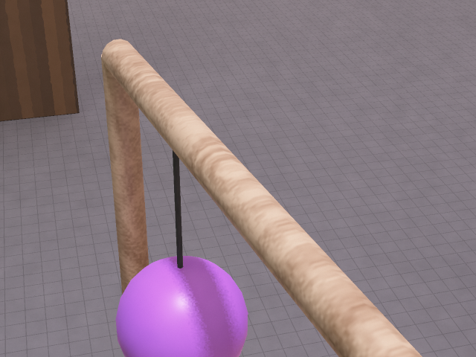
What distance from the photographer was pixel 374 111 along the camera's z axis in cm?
276.3

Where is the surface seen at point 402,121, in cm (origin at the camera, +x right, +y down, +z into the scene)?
(56.9, -19.7, 269.3)

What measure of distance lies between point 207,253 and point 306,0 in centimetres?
214.6

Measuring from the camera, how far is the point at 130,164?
0.36 m

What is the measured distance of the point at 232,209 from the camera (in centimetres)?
23.2

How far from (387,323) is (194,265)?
0.15 metres

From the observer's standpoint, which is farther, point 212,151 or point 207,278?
point 207,278

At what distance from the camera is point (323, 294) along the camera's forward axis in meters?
0.19

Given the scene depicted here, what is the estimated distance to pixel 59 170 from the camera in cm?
238.9

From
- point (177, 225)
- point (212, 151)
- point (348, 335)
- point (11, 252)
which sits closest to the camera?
point (348, 335)

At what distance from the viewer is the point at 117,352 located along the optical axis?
5.606 ft

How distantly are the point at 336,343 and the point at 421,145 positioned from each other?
2.43 m

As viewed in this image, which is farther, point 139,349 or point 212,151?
point 139,349

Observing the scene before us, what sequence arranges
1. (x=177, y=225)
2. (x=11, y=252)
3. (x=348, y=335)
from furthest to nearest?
(x=11, y=252) → (x=177, y=225) → (x=348, y=335)

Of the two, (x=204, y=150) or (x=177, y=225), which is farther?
(x=177, y=225)

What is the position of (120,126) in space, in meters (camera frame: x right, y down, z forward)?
(-0.053, -0.024, 0.352)

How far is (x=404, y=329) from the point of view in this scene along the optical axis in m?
1.78

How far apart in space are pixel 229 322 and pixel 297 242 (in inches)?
4.60

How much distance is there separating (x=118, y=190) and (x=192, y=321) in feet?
0.29

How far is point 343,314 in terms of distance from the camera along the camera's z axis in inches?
7.31

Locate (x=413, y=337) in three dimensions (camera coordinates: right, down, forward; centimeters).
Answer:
(39.5, 35.8, 175.7)

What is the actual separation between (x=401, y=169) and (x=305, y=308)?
89.25 inches

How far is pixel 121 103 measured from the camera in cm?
34.6
